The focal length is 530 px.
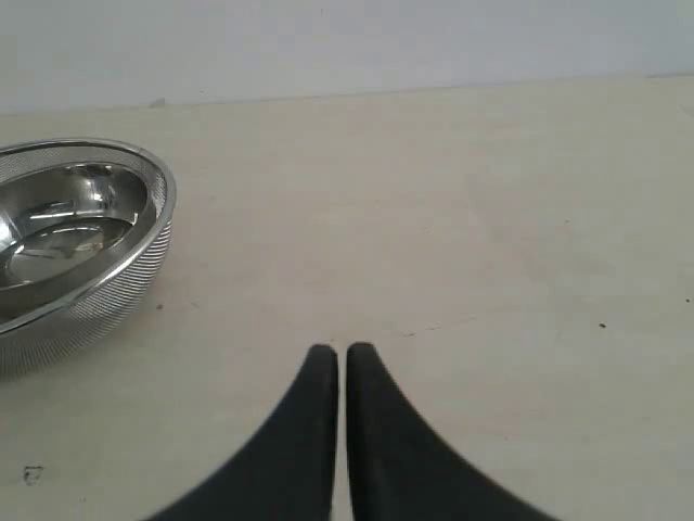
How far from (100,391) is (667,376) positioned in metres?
0.319

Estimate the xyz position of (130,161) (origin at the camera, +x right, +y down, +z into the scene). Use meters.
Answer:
(-0.159, -0.056, 0.397)

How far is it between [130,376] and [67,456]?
5.4cm

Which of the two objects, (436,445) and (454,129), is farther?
(454,129)

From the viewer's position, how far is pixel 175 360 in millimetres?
325

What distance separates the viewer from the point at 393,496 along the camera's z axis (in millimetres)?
65

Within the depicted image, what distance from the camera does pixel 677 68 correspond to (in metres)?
0.661

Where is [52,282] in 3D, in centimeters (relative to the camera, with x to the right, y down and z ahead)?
(-15.6, 2.4, 28.7)

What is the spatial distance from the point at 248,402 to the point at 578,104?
503mm

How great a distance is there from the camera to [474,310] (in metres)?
0.347

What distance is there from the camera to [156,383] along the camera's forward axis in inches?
12.23

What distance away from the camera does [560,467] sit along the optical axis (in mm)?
258

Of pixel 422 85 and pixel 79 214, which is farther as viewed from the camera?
pixel 422 85

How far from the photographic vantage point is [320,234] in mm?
424

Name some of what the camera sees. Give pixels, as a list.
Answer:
- mesh bowl (120, 277)

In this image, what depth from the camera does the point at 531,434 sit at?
0.273m

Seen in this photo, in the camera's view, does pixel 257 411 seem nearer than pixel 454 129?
Yes

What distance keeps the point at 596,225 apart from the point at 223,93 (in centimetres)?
45.9
